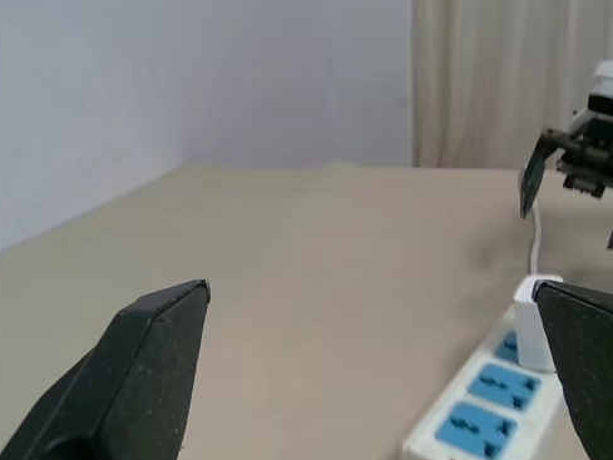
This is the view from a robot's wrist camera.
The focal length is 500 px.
Depth to the surface at (408, 346), please. I need it in inches. Answer in a sentence.
I'd estimate 15.3 inches.

What's the distance to the pale curtain located at (509, 59) from the camera position in inches? Tell me briefly.
About 50.9 inches from the camera.

How far off is the surface at (136, 412) from whoever took this picture in inches? Tell me briefly.
Roughly 2.6 inches from the viewpoint.

the surface at (134, 354) vs the surface at (514, 262), which is further away
Tell me briefly.
the surface at (514, 262)

Need depth of the surface at (149, 141) from the camera. I need it in inches. Tell me briefly.
Around 36.1 inches.

How far does the surface at (592, 352) lie from the point of view of this shot in inches? Tell me briefly.
About 3.1 inches from the camera.

